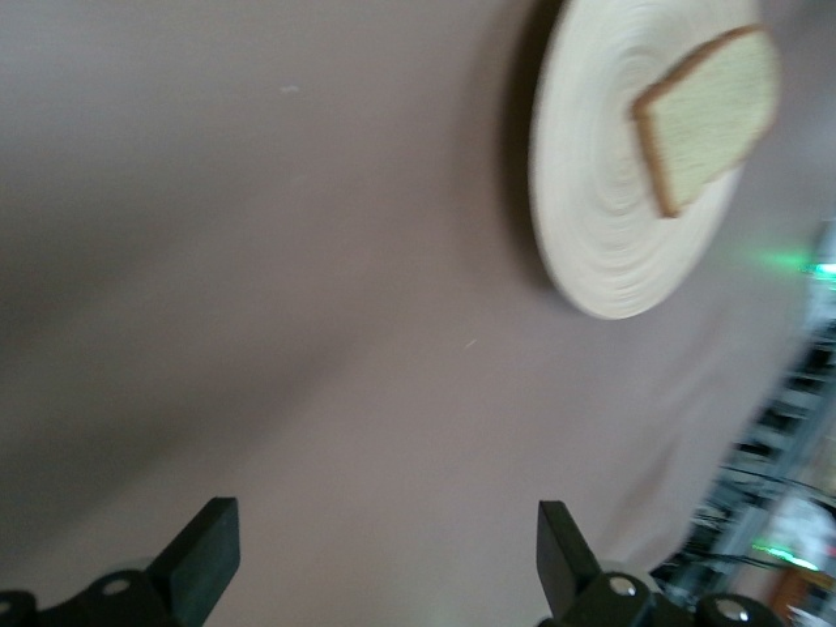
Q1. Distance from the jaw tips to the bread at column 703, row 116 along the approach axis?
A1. That'd be 0.284 m.

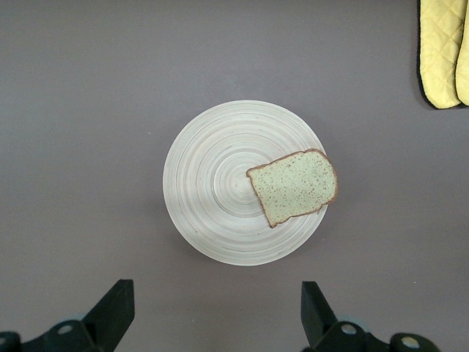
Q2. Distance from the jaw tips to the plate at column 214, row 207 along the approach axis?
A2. That'd be 0.373 m.

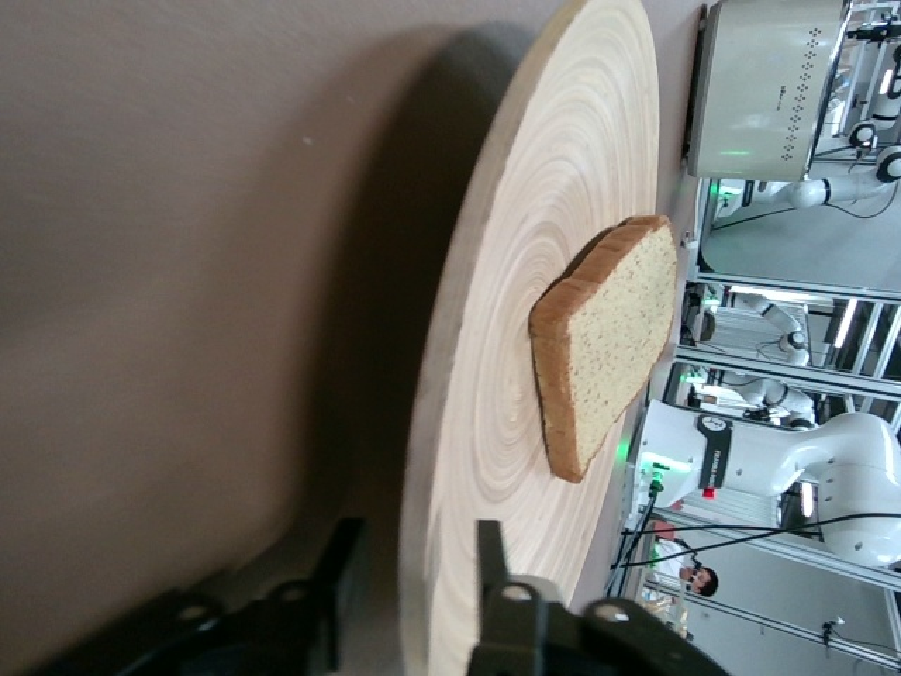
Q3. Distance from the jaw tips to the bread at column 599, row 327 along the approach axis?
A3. That'd be 0.119 m.

